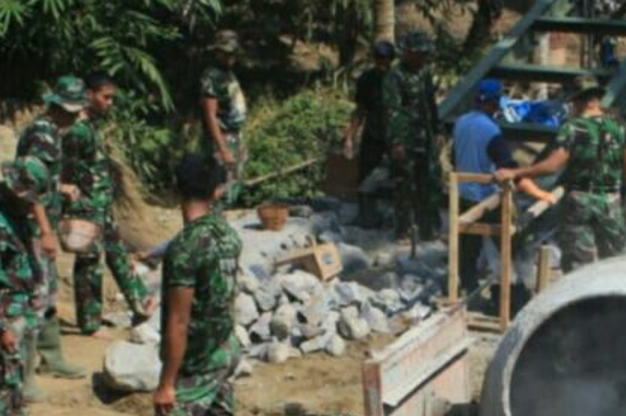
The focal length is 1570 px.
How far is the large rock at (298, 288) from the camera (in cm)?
1043.8
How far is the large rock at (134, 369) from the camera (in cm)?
910.2
